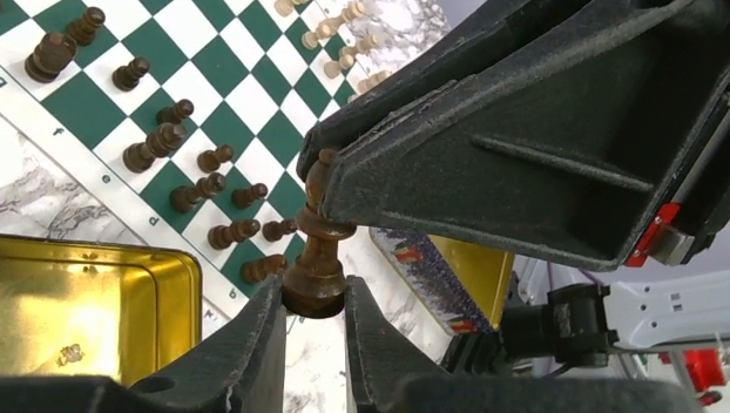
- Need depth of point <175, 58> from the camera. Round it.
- 36 cm
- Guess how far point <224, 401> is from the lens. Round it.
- 6 cm
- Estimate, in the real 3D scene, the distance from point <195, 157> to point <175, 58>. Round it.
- 7 cm
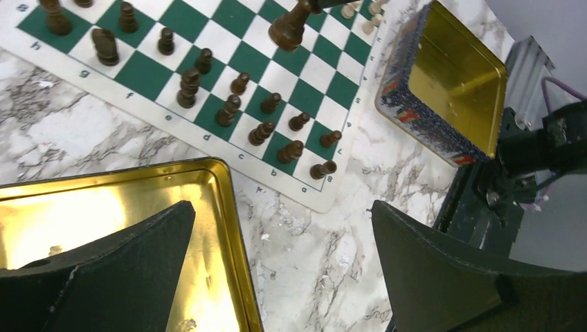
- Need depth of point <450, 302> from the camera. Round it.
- 8 cm
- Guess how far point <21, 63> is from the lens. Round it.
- 23 cm
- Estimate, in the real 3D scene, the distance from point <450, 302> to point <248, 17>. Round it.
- 34 cm
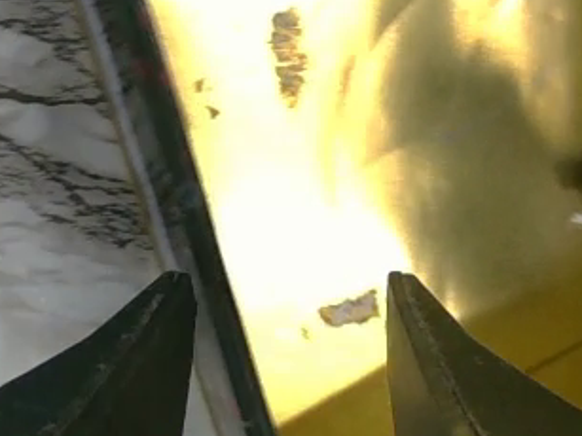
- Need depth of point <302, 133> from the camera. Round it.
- 21 cm
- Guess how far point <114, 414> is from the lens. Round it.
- 9 cm
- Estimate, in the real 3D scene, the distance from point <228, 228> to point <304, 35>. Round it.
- 5 cm
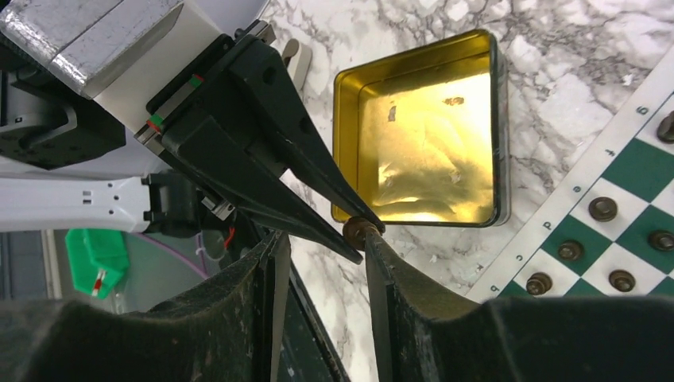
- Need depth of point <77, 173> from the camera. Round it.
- 44 cm
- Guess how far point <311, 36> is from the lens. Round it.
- 49 cm
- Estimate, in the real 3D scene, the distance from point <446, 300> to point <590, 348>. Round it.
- 4 cm
